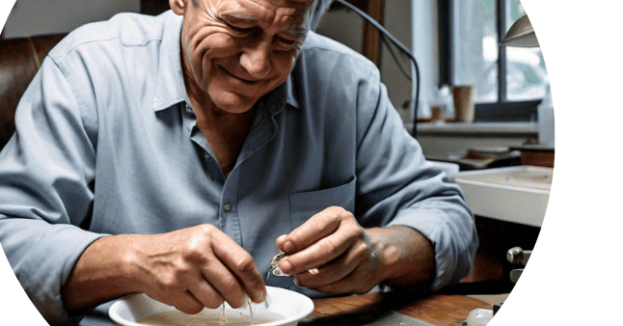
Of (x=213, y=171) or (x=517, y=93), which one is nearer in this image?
(x=213, y=171)

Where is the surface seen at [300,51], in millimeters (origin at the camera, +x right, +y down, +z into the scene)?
(-13, -135, 876)

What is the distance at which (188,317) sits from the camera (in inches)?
31.4

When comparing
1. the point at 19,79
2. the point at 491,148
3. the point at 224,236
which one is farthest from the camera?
the point at 491,148

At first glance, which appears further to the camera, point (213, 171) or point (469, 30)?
point (469, 30)

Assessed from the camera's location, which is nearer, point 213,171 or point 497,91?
point 213,171

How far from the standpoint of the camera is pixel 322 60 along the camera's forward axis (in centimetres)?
103

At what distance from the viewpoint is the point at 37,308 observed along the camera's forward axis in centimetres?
79

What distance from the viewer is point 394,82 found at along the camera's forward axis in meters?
1.61

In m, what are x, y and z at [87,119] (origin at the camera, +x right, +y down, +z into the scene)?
(-0.28, -0.05, 0.88)

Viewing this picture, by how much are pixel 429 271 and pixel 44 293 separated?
0.46 m

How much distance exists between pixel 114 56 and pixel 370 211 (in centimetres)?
41

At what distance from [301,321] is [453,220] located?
0.28 meters

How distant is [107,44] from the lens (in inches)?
36.5

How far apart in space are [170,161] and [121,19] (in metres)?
0.22

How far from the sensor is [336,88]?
1.01 m

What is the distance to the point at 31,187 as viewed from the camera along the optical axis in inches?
32.4

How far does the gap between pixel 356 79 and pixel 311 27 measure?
123mm

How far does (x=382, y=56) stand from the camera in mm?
1586

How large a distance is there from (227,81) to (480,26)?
48.9 inches

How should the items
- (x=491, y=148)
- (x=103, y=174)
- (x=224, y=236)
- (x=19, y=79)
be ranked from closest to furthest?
1. (x=224, y=236)
2. (x=103, y=174)
3. (x=19, y=79)
4. (x=491, y=148)

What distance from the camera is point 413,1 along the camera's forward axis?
5.52 ft

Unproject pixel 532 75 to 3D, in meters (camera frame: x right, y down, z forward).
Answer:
(0.54, -0.21, 1.79)
